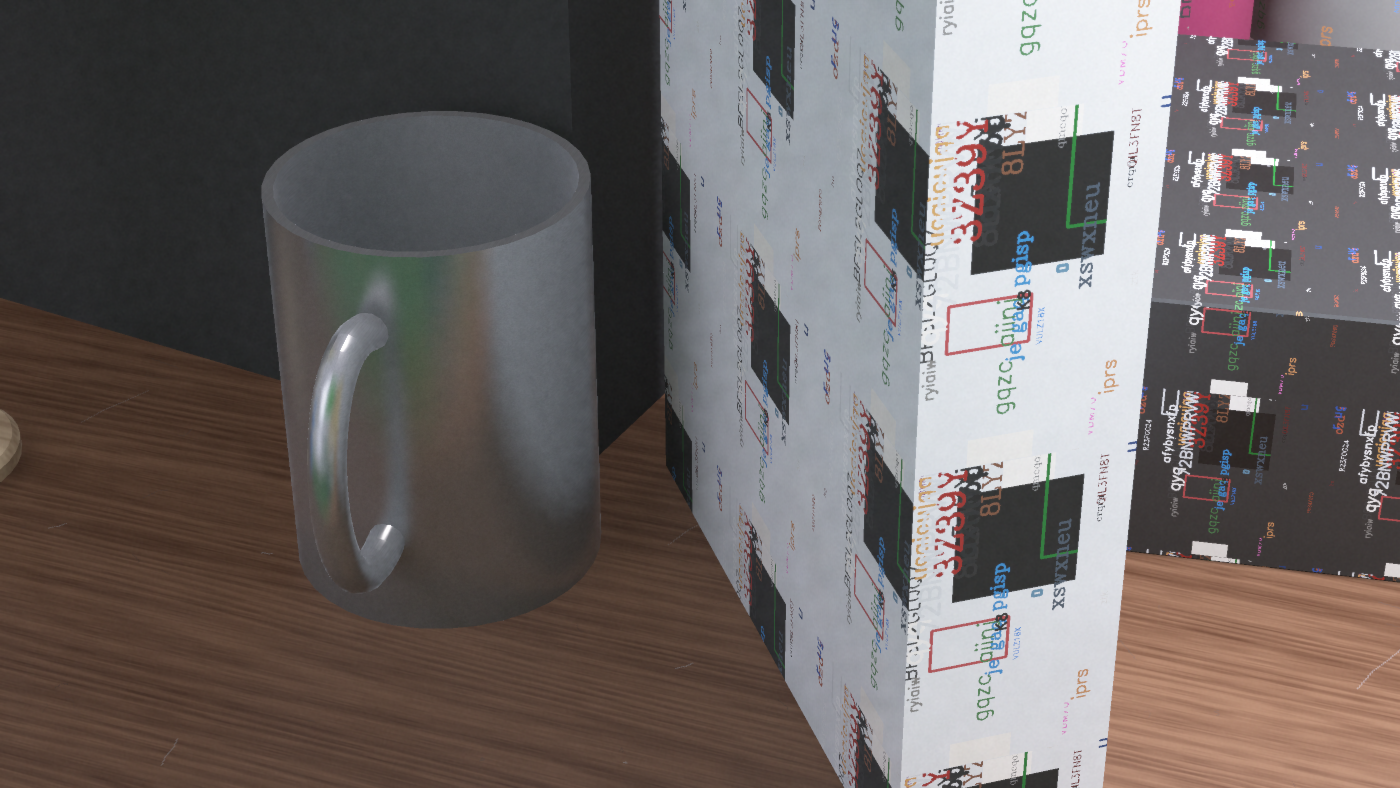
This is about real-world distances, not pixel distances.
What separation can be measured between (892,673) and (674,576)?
14.0 cm

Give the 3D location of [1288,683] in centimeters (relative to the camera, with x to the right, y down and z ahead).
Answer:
(15.4, 7.6, 66.6)

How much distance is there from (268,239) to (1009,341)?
21.9cm

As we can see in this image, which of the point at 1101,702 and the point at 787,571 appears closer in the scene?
the point at 1101,702

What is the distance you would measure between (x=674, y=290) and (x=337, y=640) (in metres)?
0.134

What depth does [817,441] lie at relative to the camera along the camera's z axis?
60.5 centimetres

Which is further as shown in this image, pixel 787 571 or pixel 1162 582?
pixel 1162 582

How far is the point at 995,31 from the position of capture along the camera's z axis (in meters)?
0.493

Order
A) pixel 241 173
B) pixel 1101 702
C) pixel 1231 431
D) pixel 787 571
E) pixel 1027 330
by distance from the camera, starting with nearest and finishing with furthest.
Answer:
pixel 1027 330 < pixel 1101 702 < pixel 787 571 < pixel 1231 431 < pixel 241 173

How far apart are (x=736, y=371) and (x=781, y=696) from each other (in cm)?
8.5

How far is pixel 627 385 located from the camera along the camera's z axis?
30.21 inches

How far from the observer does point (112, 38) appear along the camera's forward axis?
76.6 centimetres

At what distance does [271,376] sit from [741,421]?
0.198 metres

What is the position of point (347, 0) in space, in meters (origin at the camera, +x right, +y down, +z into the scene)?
(-0.099, -0.110, 0.715)

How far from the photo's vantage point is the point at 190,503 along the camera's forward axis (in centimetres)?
74.1

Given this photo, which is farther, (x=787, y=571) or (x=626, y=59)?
(x=626, y=59)

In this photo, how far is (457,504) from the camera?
668 millimetres

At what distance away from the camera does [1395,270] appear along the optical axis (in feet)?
2.256

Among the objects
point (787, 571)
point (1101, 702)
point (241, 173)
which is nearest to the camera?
point (1101, 702)

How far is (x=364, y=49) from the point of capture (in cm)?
72.0

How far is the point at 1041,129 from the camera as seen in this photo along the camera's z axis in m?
0.507

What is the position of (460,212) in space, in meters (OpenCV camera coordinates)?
(-0.067, -0.051, 0.715)

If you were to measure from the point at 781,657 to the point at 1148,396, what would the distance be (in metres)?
0.123
